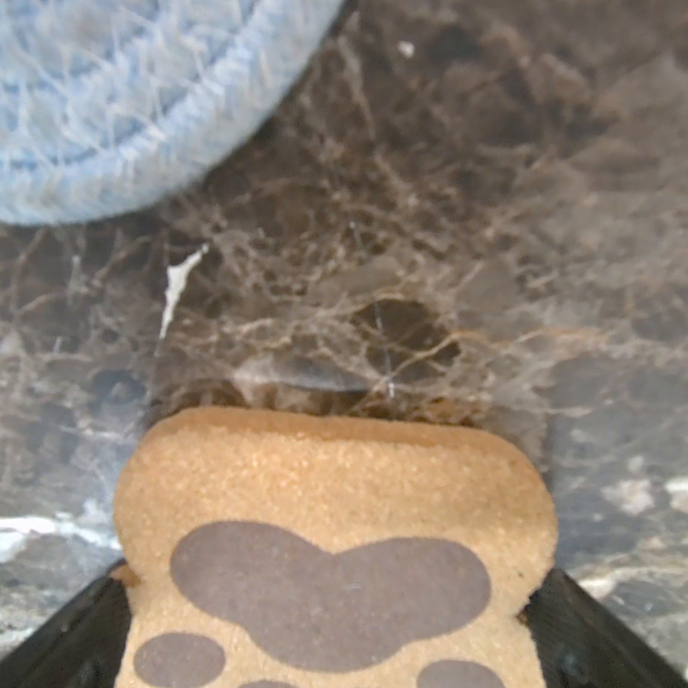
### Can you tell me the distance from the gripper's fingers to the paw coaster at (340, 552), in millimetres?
It's 17 millimetres.

